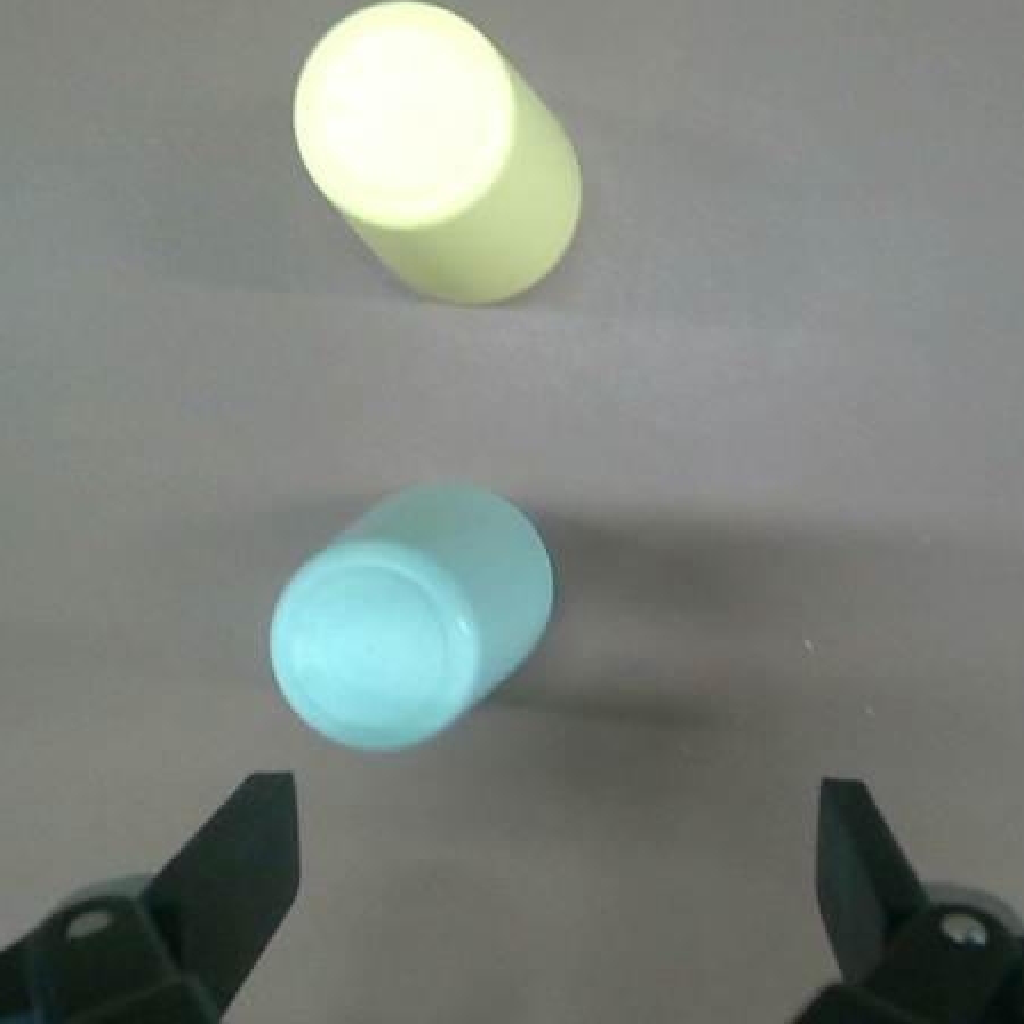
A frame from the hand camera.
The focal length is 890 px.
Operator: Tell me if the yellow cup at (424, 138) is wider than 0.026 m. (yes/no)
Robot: Yes
